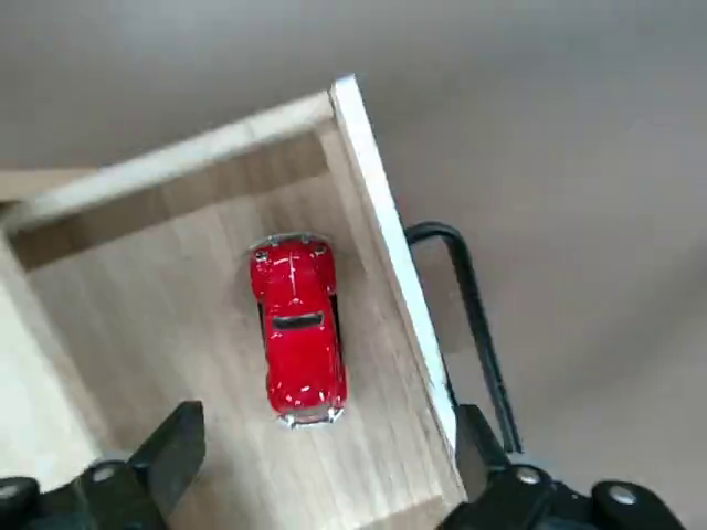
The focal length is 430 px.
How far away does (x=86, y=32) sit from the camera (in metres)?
0.318

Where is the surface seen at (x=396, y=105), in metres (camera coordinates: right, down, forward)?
(0.033, -0.135, 0.348)

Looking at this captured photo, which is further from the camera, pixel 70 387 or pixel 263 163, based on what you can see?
pixel 263 163

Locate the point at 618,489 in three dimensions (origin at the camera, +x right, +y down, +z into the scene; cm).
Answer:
(5.6, 4.6, 9.0)

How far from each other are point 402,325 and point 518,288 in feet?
0.640

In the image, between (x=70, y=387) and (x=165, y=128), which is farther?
(x=165, y=128)

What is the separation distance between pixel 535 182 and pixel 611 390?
22.8 cm

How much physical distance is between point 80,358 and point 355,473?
173 mm

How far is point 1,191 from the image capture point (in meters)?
0.166

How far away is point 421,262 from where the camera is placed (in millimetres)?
381

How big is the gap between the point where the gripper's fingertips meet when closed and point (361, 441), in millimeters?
127

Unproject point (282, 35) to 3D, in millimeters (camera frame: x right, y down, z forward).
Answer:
(-57, -182, 329)

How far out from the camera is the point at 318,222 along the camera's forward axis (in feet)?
0.749

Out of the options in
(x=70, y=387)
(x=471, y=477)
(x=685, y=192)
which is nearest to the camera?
(x=471, y=477)

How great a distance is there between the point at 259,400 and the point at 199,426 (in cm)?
11.6

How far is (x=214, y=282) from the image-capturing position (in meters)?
0.229

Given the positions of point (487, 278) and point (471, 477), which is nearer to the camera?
point (471, 477)

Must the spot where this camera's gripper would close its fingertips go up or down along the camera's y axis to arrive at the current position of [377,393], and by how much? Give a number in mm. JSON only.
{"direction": "down", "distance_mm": 25}

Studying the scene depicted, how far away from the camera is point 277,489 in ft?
0.881

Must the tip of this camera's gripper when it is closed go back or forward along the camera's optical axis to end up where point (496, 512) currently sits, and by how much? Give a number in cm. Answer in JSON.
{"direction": "back", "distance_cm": 7.7}

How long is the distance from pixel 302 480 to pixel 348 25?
330mm

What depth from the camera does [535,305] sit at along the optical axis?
1.309 feet

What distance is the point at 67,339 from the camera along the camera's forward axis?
20.4cm

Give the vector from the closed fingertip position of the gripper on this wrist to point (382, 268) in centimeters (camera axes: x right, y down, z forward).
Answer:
(2.3, -5.2, 7.4)

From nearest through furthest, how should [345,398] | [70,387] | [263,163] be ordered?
[70,387], [263,163], [345,398]

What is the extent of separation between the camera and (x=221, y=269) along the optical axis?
0.750 feet

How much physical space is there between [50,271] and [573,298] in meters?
0.402
